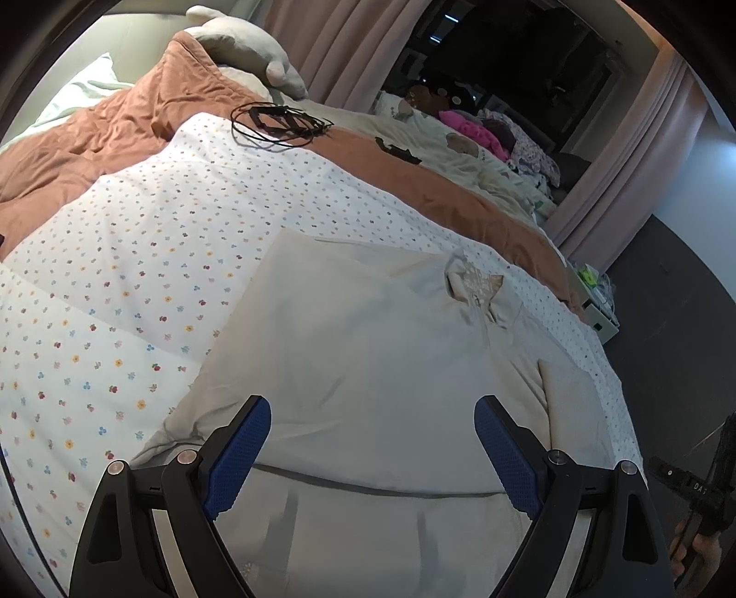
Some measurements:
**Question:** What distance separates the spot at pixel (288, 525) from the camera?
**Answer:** 146 mm

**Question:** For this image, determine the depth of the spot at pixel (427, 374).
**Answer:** 296 mm

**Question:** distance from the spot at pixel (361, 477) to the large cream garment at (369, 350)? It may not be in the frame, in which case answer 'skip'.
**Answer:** 127 mm

